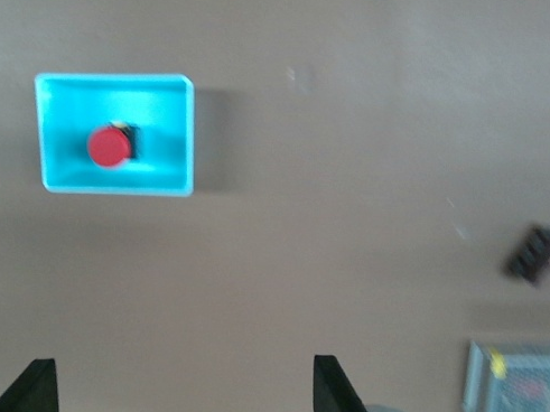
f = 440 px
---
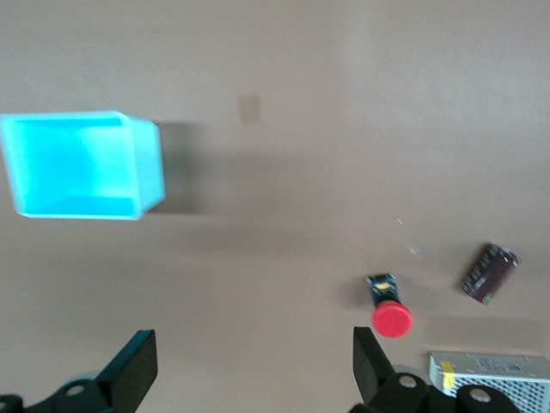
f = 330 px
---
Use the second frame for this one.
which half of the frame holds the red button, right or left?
right
